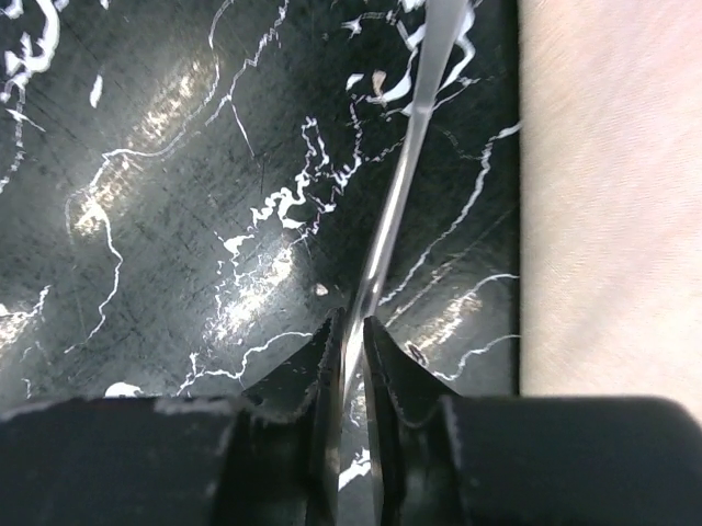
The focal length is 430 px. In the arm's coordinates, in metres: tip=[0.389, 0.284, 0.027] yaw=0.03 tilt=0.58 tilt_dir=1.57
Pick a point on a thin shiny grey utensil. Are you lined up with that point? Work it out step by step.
Thin shiny grey utensil: pixel (434, 46)
Where the gripper would land: (350, 303)
Error right in the image ≈ 0.029 m
Error up in the image ≈ 0.090 m
Image right, in the arm's axes = (cos(yaw), sin(yaw)) = (cos(0.03), sin(0.03)) = (1.000, 0.030)
Image up, in the arm's axes = (-sin(yaw), cos(yaw)) = (-0.030, 1.000)
Move = error right × image right + error up × image up = 0.029 × (1.000, 0.030) + 0.090 × (-0.030, 1.000) = (0.026, 0.091) m
Goal = tip + move = (0.389, 0.284) + (0.026, 0.091) = (0.415, 0.375) m
Distance to move = √(0.026² + 0.091²) = 0.095 m
Lined up (within 0.02 m)? 0.095 ≥ 0.02, so no
